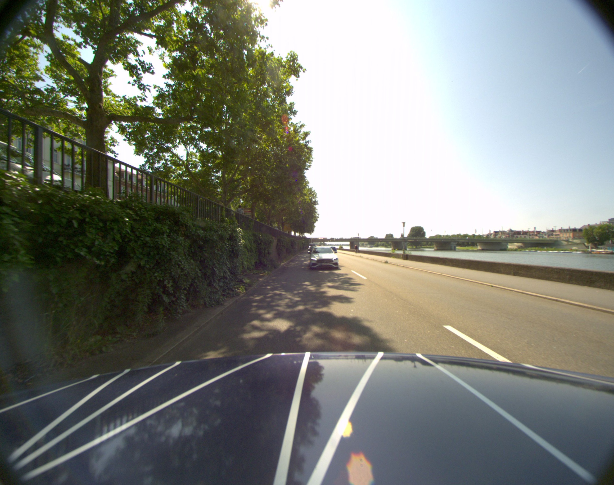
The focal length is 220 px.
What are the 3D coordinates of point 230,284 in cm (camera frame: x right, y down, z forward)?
(-259, 133, 720)

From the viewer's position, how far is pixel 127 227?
11.0 feet

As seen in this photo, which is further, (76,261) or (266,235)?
(266,235)

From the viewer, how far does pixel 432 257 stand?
17.7 m

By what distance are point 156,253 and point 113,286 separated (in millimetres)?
748

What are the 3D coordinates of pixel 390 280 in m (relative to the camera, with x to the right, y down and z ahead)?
(3.77, 1.65, 9.92)

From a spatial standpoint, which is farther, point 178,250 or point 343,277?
point 343,277

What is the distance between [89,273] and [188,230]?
1.91m

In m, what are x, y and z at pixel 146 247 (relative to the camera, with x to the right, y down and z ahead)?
(-2.83, 0.04, 3.78)

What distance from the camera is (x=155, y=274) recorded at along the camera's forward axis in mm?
3883

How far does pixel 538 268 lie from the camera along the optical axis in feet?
30.6

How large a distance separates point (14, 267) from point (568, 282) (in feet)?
47.1

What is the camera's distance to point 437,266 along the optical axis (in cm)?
1649

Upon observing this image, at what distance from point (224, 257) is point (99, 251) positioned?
12.9 ft

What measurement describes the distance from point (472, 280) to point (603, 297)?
12.4 feet

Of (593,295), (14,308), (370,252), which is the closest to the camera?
(14,308)

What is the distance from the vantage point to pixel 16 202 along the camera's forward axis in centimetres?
211

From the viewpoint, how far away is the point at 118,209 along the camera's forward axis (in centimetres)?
397

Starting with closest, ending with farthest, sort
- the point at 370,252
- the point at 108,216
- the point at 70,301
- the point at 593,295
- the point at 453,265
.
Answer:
1. the point at 70,301
2. the point at 108,216
3. the point at 593,295
4. the point at 453,265
5. the point at 370,252

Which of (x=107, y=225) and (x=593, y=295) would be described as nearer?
(x=107, y=225)

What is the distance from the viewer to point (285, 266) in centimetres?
1713

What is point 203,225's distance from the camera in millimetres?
6411

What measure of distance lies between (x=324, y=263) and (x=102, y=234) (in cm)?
1189
